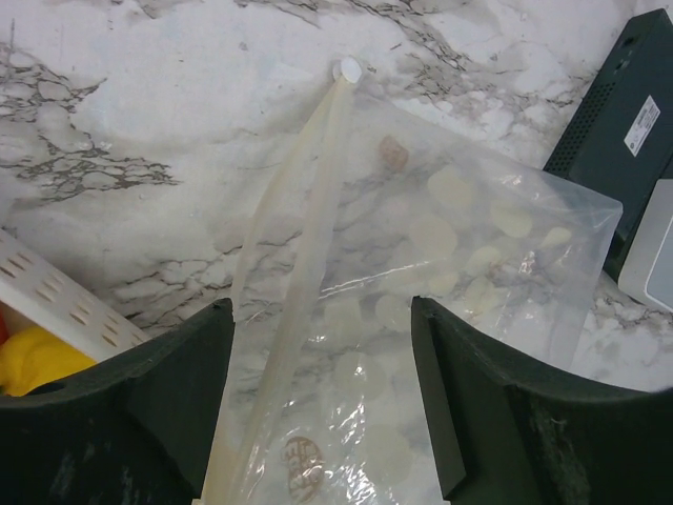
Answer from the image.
Does reaching the white basket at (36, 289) mean moving the hand left or right?
left

Please report the left/right offset of the yellow bell pepper from the gripper. (Unit: centimeters)
left by 10.9 cm

Let me know the depth of the white basket. (Unit: centimeters)
14.4 cm

